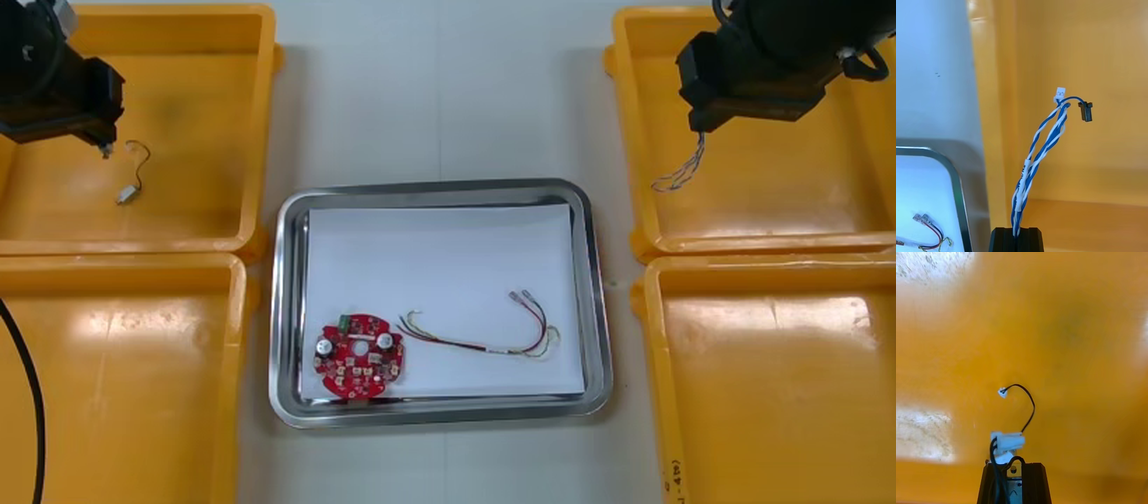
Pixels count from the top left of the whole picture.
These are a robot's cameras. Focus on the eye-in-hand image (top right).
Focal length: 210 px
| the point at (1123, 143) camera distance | 0.217 m |
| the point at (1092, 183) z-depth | 0.239 m |
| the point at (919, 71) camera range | 0.220 m |
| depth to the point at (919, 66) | 0.218 m |
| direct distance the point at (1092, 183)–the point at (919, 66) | 0.230 m |
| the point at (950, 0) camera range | 0.193 m |
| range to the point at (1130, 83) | 0.197 m |
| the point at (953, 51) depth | 0.208 m |
